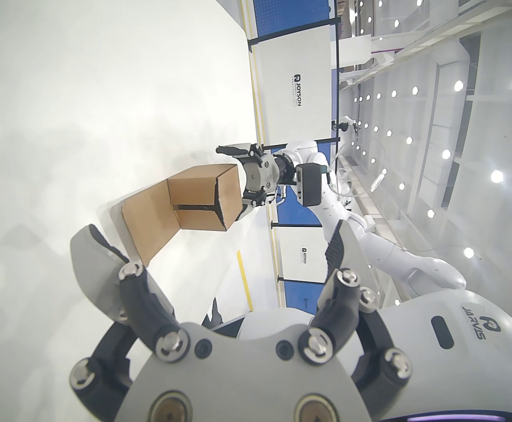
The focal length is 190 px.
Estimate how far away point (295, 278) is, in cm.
396.8
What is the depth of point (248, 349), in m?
0.054
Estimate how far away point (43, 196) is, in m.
0.131
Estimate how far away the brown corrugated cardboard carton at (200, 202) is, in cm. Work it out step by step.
Physical span: about 16.4 cm
Edge pixels: (130, 233), (239, 185)
Span in pixels = sqrt((239 - 130)^2 + (233 - 185)^2) = 119 px
Depth = focal length * physical span / span in pixels = 190 * 16.4 / 119 = 26.2 cm
